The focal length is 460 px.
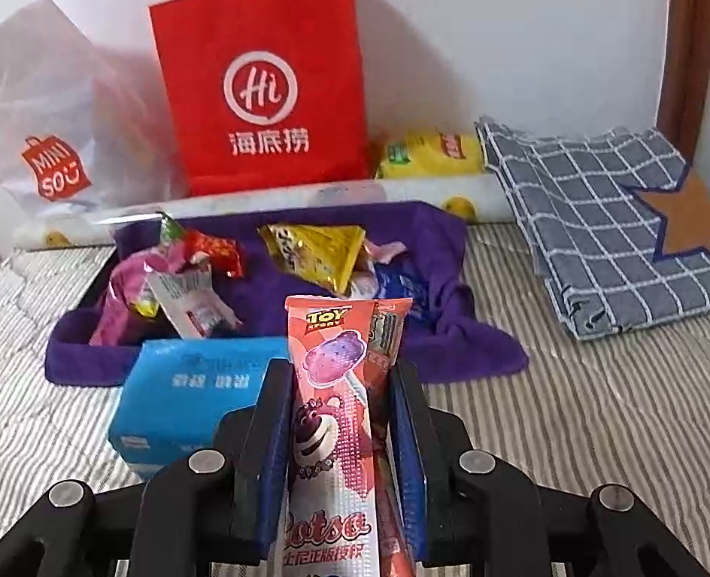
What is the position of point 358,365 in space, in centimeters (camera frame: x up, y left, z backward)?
(-1.8, -0.1, -10.9)

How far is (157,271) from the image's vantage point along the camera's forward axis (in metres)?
0.365

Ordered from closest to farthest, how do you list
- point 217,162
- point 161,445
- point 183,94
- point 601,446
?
1. point 161,445
2. point 601,446
3. point 183,94
4. point 217,162

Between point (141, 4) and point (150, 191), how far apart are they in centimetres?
25.6

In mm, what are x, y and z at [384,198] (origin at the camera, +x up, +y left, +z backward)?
(94, -31, -481)

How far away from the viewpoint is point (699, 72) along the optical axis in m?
0.459

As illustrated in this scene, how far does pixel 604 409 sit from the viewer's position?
0.295 meters

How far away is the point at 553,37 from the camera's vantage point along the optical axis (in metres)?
0.505

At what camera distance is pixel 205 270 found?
38.5cm

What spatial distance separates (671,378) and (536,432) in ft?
0.431

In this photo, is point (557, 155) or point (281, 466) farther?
point (557, 155)

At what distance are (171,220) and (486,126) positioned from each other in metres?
0.354

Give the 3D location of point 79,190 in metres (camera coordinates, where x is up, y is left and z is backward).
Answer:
(0.118, 0.345, -0.498)

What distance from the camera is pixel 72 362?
328 millimetres

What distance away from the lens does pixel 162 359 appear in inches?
11.20

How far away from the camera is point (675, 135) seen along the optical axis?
0.539m

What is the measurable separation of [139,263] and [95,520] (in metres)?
0.333

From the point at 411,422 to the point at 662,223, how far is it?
462 millimetres

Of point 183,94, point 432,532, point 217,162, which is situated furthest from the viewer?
point 217,162

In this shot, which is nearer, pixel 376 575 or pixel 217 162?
pixel 376 575

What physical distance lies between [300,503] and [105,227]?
1.674 feet

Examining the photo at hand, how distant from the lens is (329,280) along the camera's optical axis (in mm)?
384

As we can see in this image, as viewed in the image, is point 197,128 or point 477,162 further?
point 477,162
